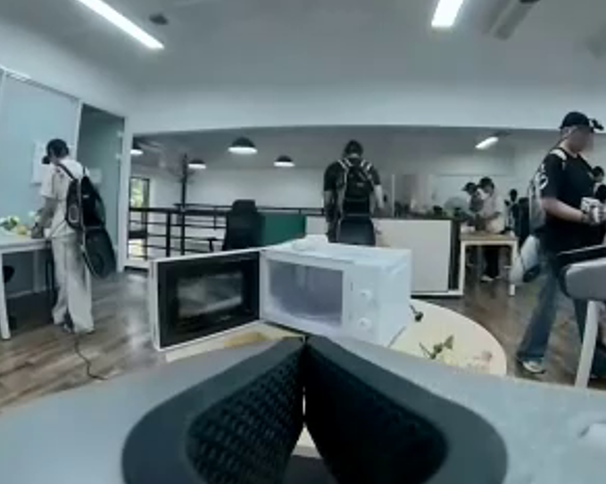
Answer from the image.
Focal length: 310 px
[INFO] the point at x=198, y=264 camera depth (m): 0.88
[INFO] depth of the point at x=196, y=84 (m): 4.08
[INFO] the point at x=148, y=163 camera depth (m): 5.63
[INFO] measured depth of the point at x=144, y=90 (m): 4.27
